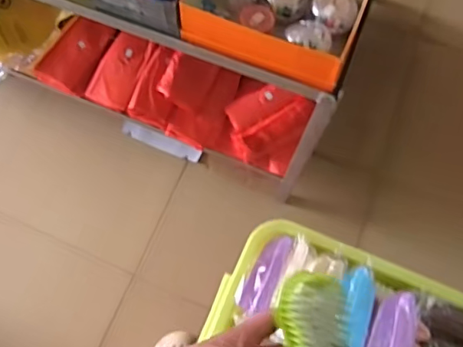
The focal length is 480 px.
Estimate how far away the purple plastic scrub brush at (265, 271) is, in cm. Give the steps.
Edge pixels: (279, 237), (246, 316)
Real size parallel to the image plane ≈ 13.8 cm
Size in pixels = √((279 - 246)² + (316 - 237)²) = 86 px
Depth = focal length × real size / size in pixels = 480 × 13.8 / 86 = 77.0 cm
